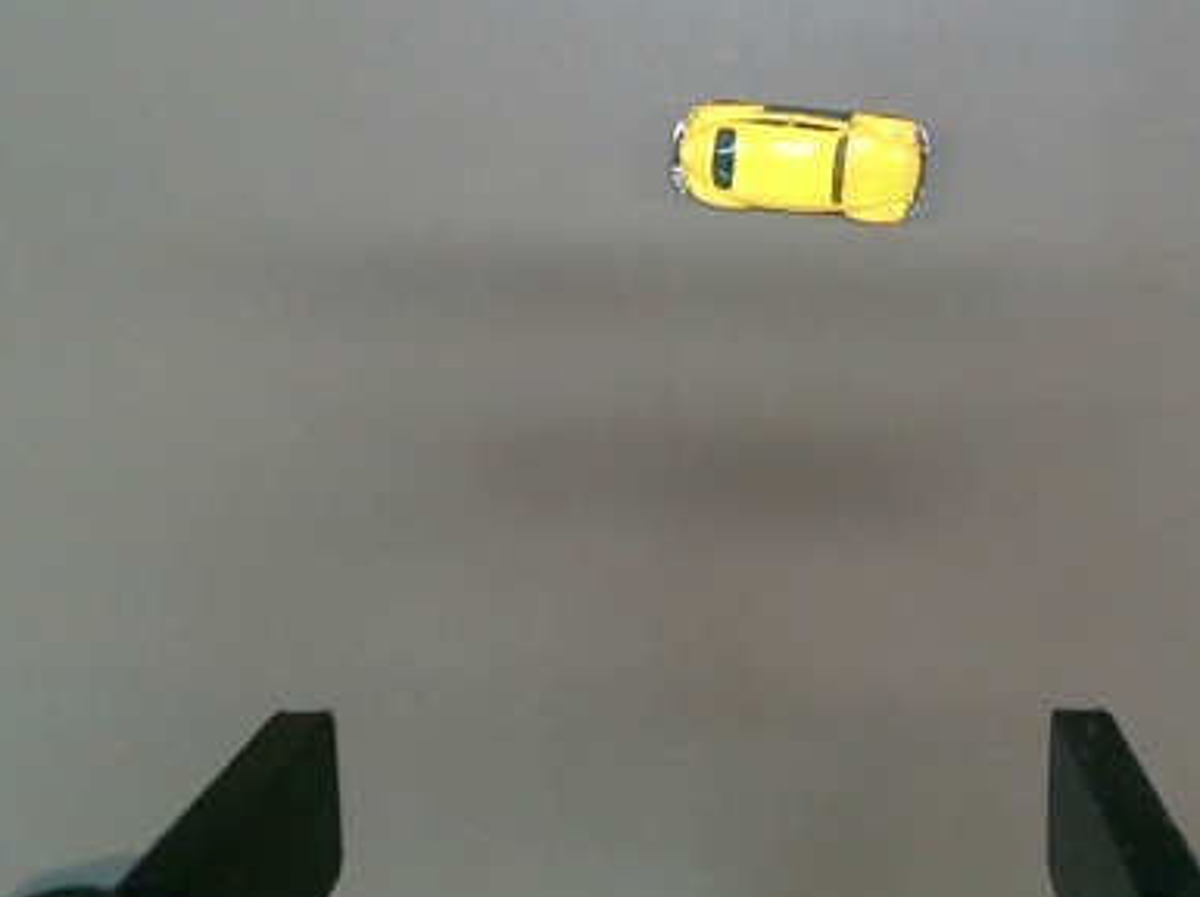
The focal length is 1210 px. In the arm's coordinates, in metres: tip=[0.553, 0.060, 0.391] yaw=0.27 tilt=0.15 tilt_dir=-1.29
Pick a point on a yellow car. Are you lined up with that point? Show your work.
Yellow car: pixel (746, 157)
Where the gripper would land: (749, 212)
Offset right in the image: about 0.000 m
Offset up in the image: about 0.029 m
Image right, in the arm's axes = (cos(yaw), sin(yaw)) = (cos(0.27), sin(0.27)) = (0.964, 0.267)
Image up, in the arm's axes = (-sin(yaw), cos(yaw)) = (-0.267, 0.964)
Move = offset right * image right + offset up * image up = 0.000 * (0.964, 0.267) + 0.029 * (-0.267, 0.964) = (-0.008, 0.028) m
Target = tip + move = (0.553, 0.060) + (-0.008, 0.028) = (0.545, 0.088) m
Length of the move = sqrt((-0.008)^2 + 0.028^2) = 0.029 m
Lined up (within 0.02 m)? 0.029 >= 0.02, so no
